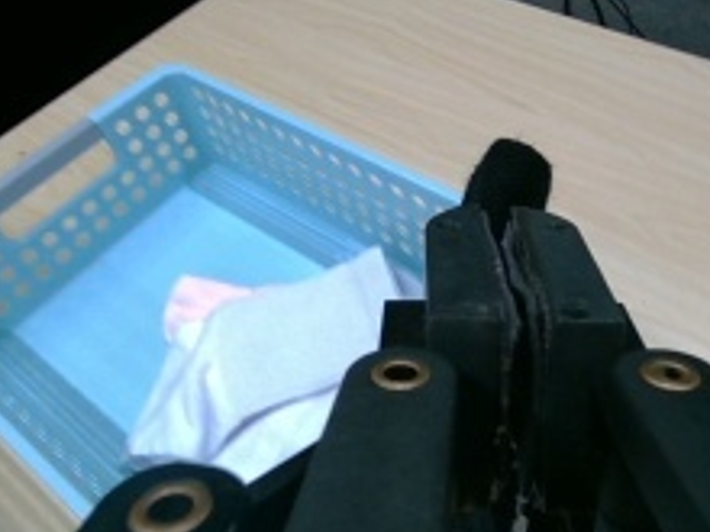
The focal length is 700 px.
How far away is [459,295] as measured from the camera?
8.2 centimetres

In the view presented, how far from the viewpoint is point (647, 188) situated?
43.2cm

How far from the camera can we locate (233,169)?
497 millimetres

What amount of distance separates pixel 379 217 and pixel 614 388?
0.337 m

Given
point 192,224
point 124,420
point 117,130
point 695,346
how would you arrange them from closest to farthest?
point 695,346
point 124,420
point 117,130
point 192,224

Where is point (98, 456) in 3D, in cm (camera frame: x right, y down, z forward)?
(-13.2, 9.9, 39.0)

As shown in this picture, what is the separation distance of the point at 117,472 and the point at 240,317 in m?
0.098

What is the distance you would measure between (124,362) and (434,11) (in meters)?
0.376

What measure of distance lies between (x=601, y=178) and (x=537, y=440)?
1.304 ft

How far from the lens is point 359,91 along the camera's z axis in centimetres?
53.9

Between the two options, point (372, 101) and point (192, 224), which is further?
point (372, 101)

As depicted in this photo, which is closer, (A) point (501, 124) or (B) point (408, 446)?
(B) point (408, 446)

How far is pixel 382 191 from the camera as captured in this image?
38.6 centimetres

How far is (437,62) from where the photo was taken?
1.787 feet

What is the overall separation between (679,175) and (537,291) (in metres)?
0.401

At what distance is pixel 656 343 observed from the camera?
36.9cm

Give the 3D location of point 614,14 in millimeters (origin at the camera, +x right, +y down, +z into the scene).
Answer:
(603, -585, 1537)

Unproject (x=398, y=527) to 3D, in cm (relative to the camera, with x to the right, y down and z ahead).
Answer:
(0.3, 2.0, 5.4)

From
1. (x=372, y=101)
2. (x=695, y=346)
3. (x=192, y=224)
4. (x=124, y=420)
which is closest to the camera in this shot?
(x=695, y=346)

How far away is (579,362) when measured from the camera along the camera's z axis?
76 mm

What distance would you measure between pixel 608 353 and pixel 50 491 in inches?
14.87

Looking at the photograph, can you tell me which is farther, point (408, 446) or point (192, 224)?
point (192, 224)

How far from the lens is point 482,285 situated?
8.4 centimetres
